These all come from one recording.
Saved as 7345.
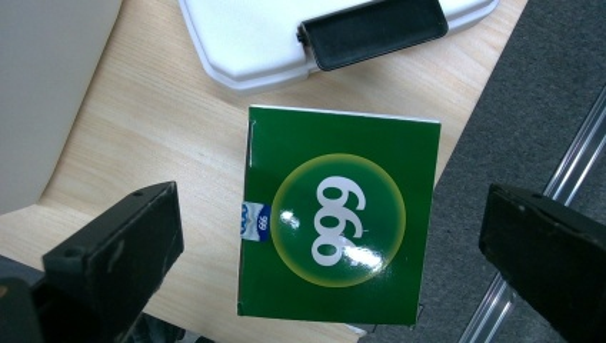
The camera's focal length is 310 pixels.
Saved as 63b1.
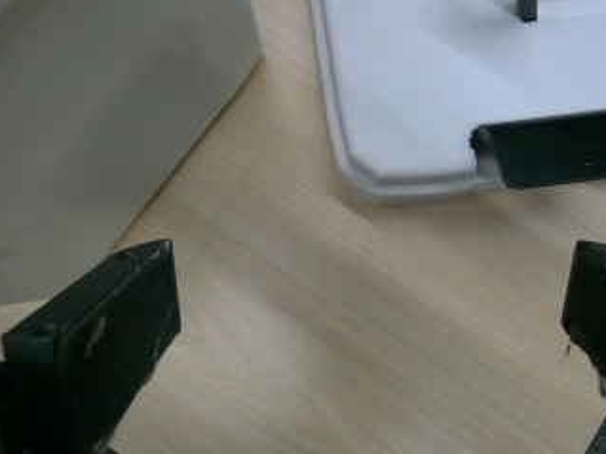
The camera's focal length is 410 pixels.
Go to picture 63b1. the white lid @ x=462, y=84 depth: 165mm
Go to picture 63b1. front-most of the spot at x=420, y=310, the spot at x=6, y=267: the spot at x=6, y=267
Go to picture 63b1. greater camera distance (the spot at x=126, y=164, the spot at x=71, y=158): the spot at x=126, y=164
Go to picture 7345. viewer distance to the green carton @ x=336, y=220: 122mm
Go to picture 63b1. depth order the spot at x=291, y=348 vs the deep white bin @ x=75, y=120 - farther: the spot at x=291, y=348
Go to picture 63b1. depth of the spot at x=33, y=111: 111mm
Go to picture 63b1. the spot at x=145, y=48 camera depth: 130mm
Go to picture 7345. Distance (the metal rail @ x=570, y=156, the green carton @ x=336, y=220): 1039mm
